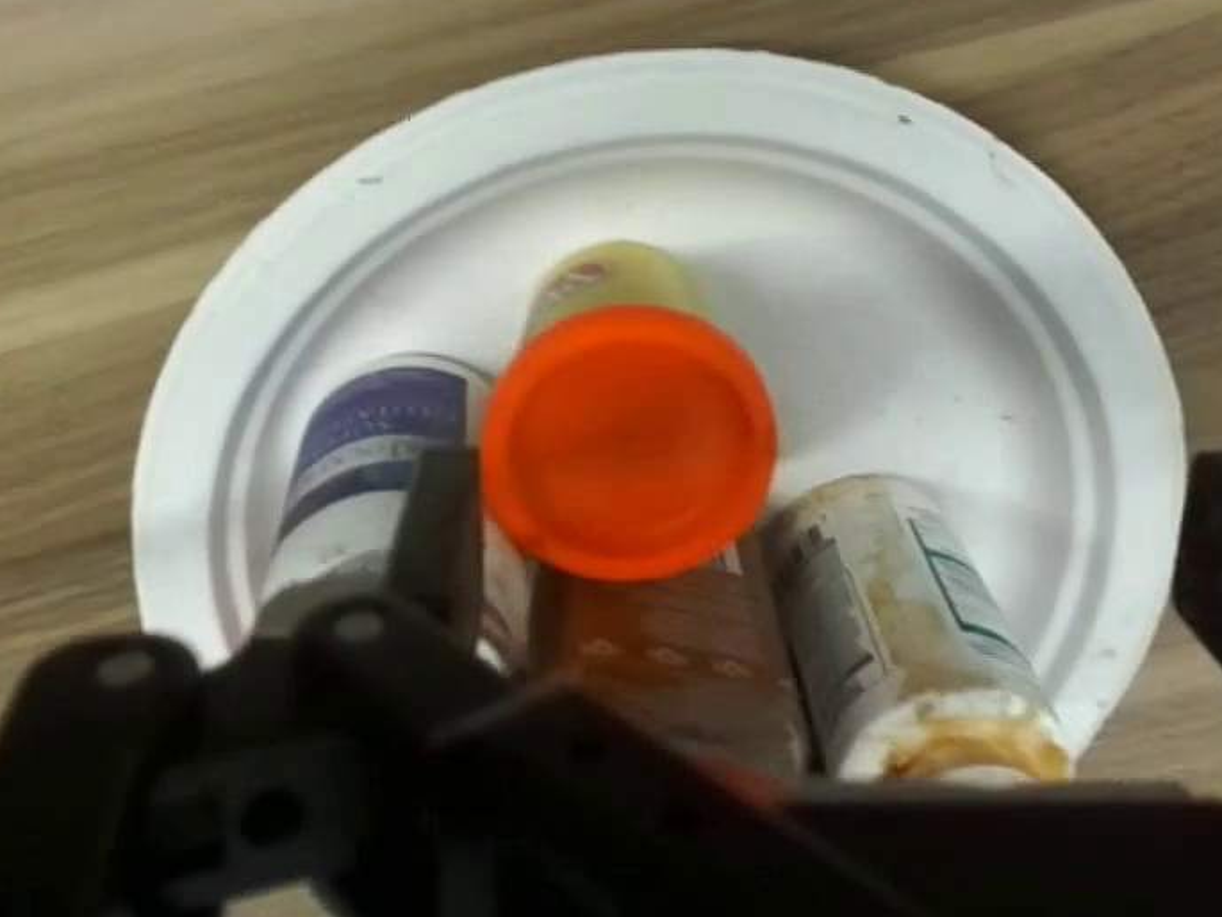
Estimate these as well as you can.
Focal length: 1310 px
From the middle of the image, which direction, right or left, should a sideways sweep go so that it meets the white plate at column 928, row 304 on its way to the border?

Right.

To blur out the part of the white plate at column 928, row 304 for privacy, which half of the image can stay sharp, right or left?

Left.

